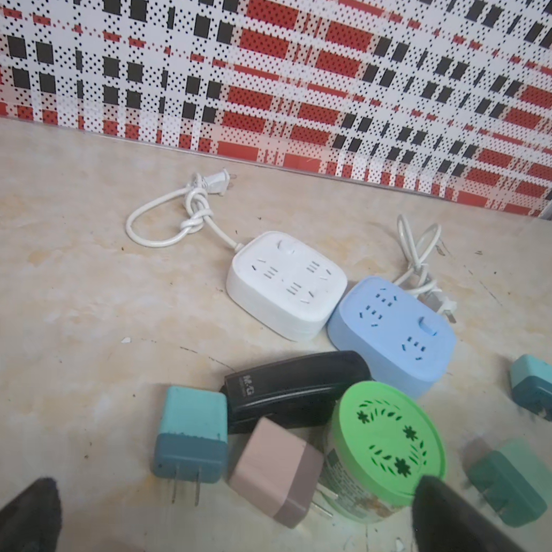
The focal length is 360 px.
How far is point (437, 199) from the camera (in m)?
0.63
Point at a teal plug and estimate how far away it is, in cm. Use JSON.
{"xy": [190, 454], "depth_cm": 20.3}
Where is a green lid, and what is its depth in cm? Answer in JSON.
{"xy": [390, 447], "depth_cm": 21.0}
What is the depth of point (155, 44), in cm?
47.1
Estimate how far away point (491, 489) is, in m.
0.25
